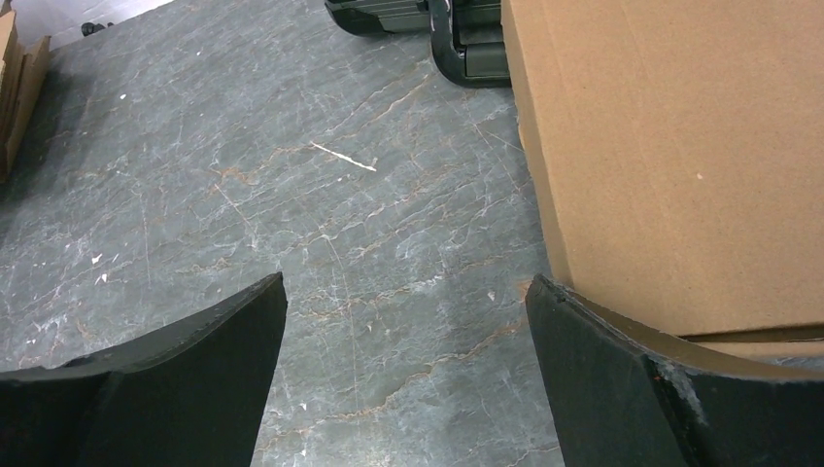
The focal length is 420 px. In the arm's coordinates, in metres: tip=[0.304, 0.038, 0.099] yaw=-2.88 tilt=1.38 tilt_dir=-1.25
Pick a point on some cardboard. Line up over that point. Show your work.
Cardboard: at (670, 89)
Where the gripper would land: (459, 341)
Offset right in the image ~ 0.103 m
Offset up in the image ~ 0.068 m
Image right, in the arm's axes = (cos(yaw), sin(yaw)) = (cos(-2.88), sin(-2.88)) = (-0.966, -0.259)
Image up, in the arm's axes = (-sin(yaw), cos(yaw)) = (0.259, -0.966)
Move = offset right * image right + offset up * image up = 0.103 * (-0.966, -0.259) + 0.068 * (0.259, -0.966) = (-0.082, -0.092) m
Goal = tip + move = (0.304, 0.038) + (-0.082, -0.092) = (0.222, -0.054) m
Distance to move = sqrt((-0.082)**2 + (-0.092)**2) = 0.123 m
Lined up to begin with (within 0.02 m)? 0.123 >= 0.02, so no
